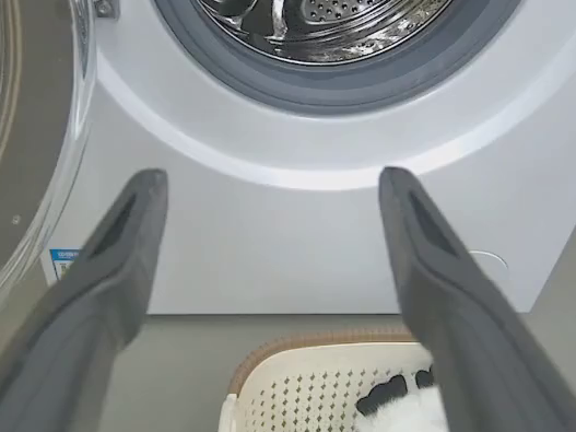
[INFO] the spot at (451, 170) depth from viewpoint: 0.549 m
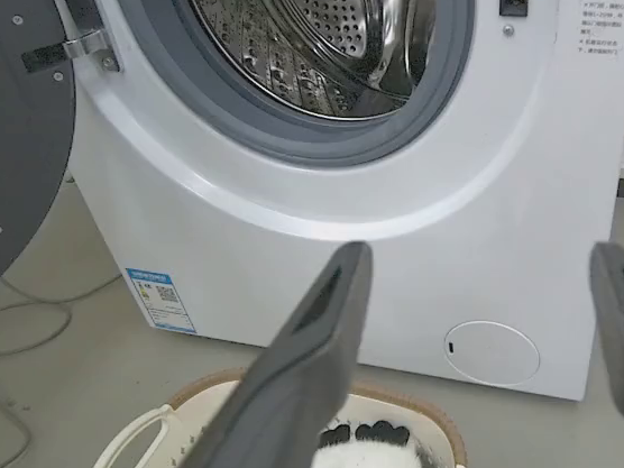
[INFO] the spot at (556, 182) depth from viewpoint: 0.445 m
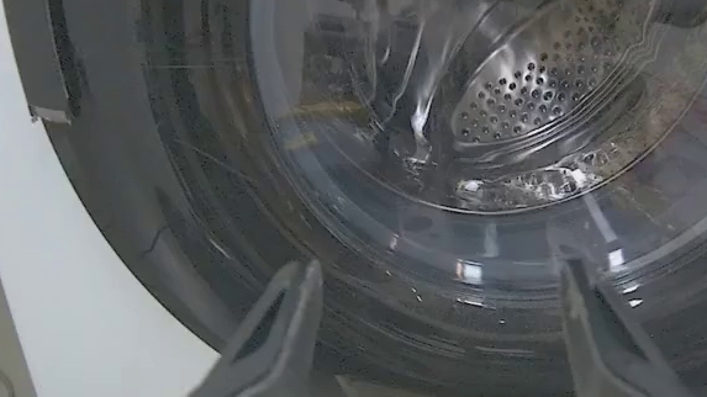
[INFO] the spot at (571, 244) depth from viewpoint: 0.384 m
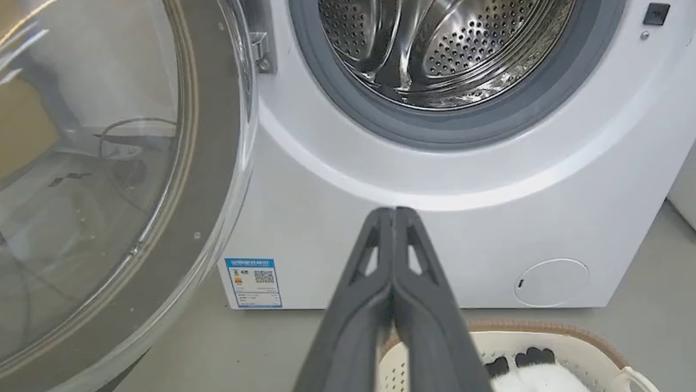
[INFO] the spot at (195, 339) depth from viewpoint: 0.678 m
